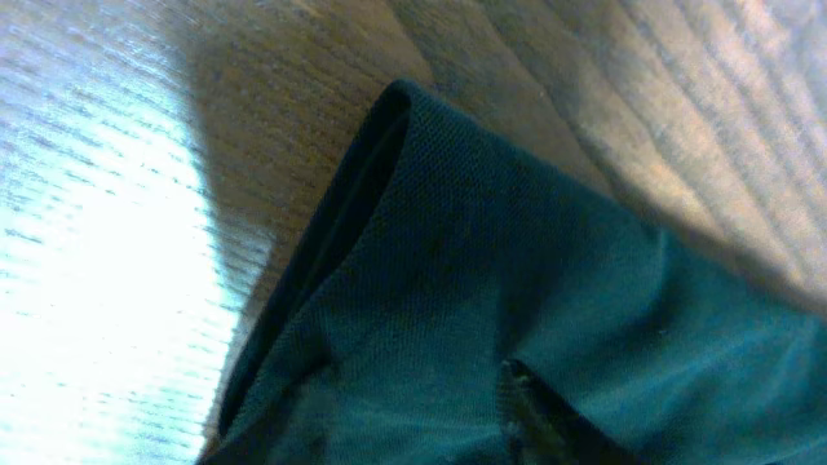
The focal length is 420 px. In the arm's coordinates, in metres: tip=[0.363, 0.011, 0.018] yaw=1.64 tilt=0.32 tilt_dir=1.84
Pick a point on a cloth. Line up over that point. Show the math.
Cloth: at (498, 327)
Spot straight below the gripper: (389, 327)
Gap right in the image ≈ 0.034 m
Gap up in the image ≈ -0.006 m
Image right, in the arm's axes = (cos(yaw), sin(yaw)) = (cos(1.64), sin(1.64)) = (-0.069, 0.998)
Image up, in the arm's axes = (-sin(yaw), cos(yaw)) = (-0.998, -0.069)
Move = gap right × image right + gap up × image up = 0.034 × (-0.069, 0.998) + (-0.006) × (-0.998, -0.069) = (0.004, 0.034) m
Goal = tip + move = (0.363, 0.011) + (0.004, 0.034) = (0.367, 0.045) m
Distance to move = √(0.004² + 0.034²) = 0.034 m
Lined up before the move (within 0.02 m)? 0.034 ≥ 0.02, so no
